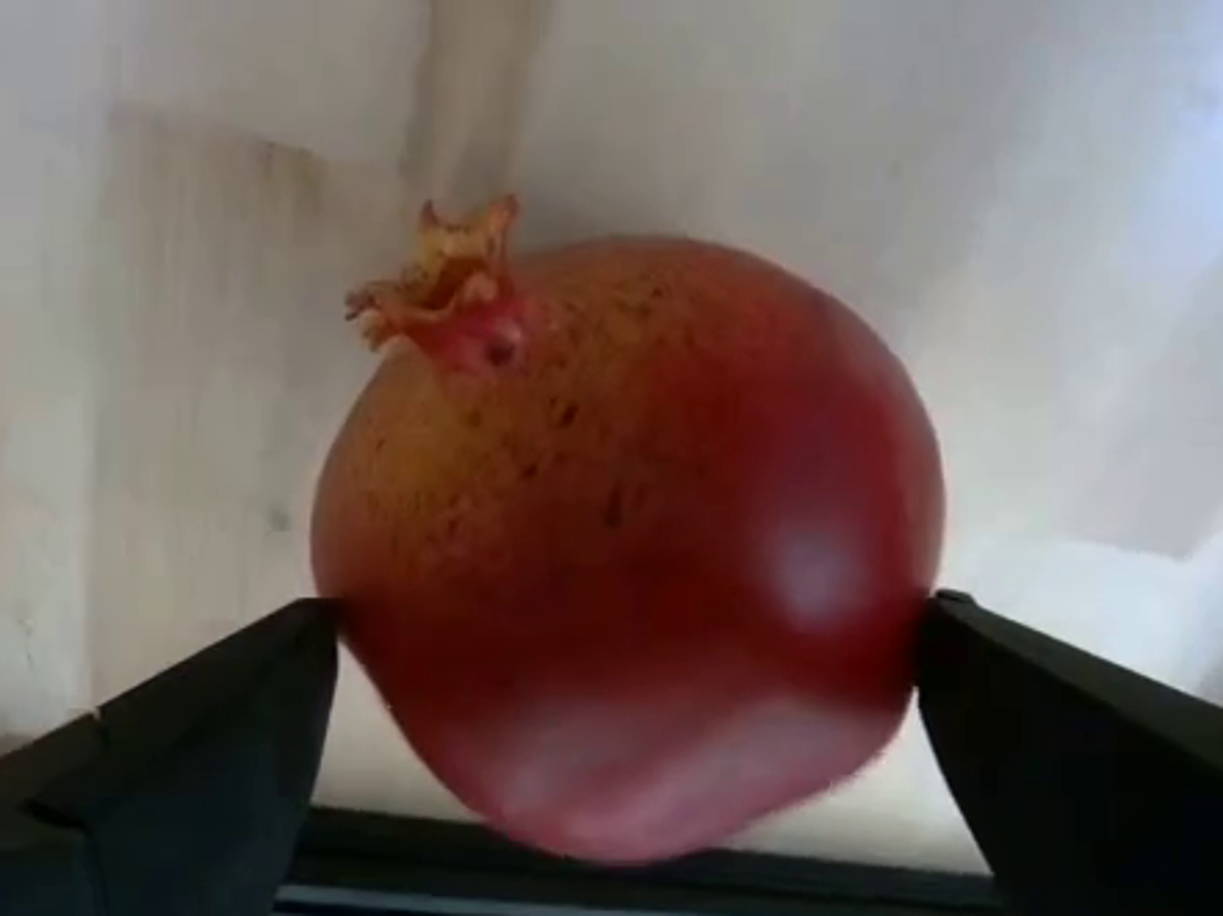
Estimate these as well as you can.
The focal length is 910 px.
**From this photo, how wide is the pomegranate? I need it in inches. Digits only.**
2.8

